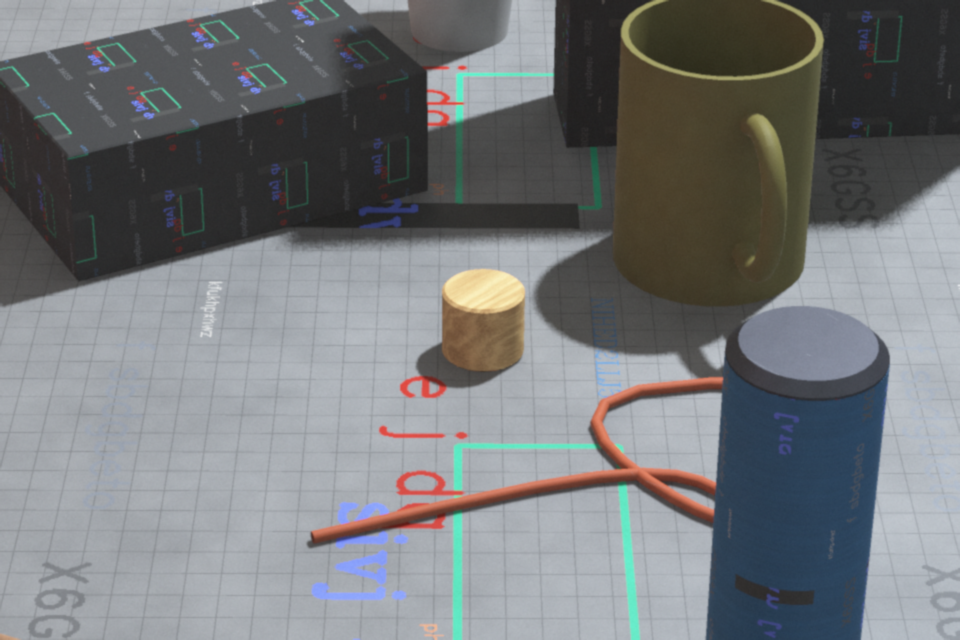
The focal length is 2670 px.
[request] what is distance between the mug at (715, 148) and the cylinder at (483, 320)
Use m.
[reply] 0.120 m.
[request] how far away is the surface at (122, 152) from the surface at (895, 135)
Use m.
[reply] 0.374 m.
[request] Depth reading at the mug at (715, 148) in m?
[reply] 1.092 m.
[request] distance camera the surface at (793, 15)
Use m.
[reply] 1.130 m.
